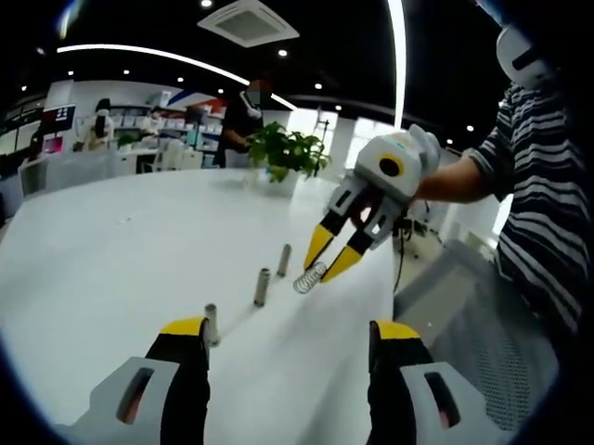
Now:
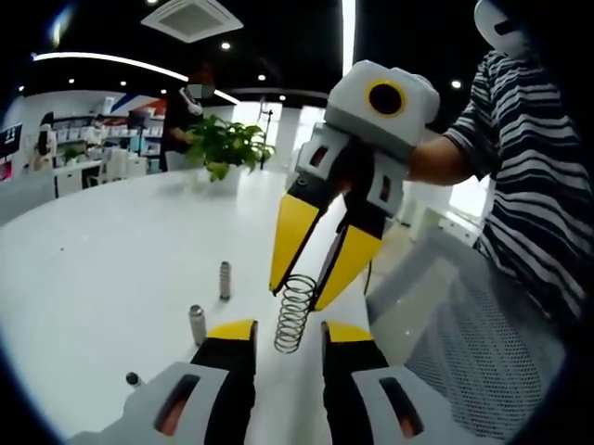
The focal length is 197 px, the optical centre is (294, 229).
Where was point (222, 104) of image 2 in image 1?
[279, 108]
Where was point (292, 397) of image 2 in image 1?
[322, 351]
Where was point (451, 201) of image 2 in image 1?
[494, 228]
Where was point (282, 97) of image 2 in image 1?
[338, 107]
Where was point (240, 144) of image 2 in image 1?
[300, 151]
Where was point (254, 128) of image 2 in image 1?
[313, 138]
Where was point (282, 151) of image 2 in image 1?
[336, 161]
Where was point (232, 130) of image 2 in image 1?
[293, 138]
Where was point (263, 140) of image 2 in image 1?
[320, 149]
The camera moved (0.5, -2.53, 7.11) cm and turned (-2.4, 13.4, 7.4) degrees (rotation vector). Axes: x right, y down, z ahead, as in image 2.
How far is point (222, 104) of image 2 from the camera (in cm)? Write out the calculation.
Same point in image 1: (279, 108)
Lens distortion: too large to triangulate
Estimated depth ≈ 443.4 cm
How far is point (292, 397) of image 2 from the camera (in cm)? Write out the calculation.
Same point in image 1: (322, 351)
Lens distortion: too large to triangulate
Estimated depth ≈ 13.4 cm
